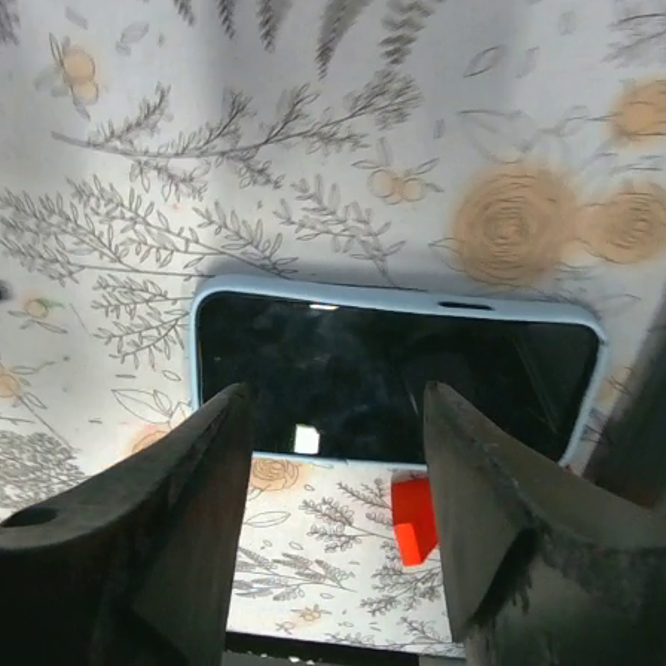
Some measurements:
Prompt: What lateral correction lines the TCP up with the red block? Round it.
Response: right 0.03 m

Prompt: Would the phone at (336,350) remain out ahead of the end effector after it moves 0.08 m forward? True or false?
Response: false

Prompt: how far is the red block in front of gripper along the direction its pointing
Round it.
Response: approximately 0.04 m

